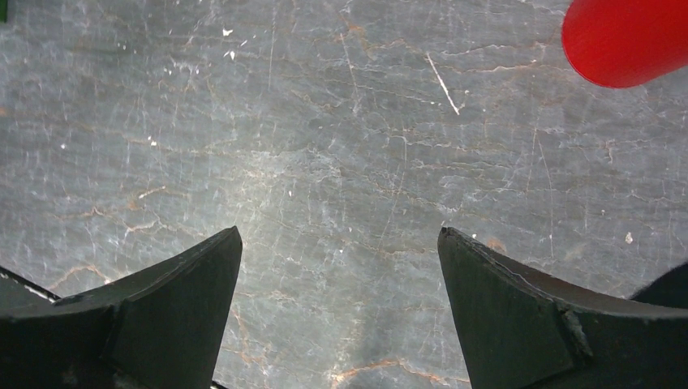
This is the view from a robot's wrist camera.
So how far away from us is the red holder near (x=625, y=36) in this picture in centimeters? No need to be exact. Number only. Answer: 27
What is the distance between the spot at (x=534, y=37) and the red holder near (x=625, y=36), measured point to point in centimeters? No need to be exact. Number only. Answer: 8
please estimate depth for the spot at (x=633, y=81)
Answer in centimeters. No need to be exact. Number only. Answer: 31
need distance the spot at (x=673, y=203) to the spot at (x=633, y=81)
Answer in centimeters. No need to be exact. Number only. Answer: 12
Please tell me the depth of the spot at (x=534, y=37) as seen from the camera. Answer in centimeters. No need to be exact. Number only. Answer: 34
